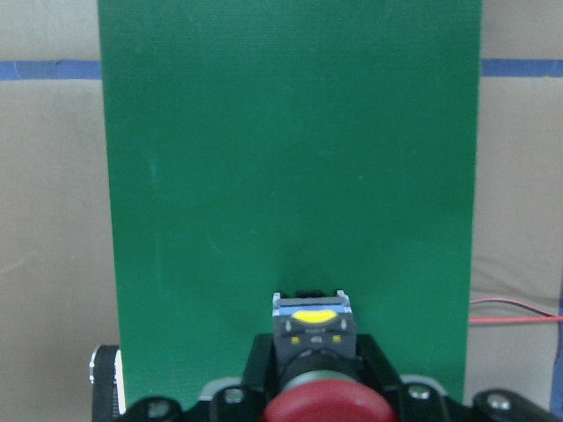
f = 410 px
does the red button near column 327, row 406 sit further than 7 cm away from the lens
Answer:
yep
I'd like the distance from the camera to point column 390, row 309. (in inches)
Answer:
6.9 in
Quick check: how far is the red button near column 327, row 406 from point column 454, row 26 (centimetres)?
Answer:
14.6 cm
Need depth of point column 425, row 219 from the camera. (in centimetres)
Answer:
17.0 cm
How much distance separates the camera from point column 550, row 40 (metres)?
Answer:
0.233 m
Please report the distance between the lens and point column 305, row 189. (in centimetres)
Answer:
16.8 cm
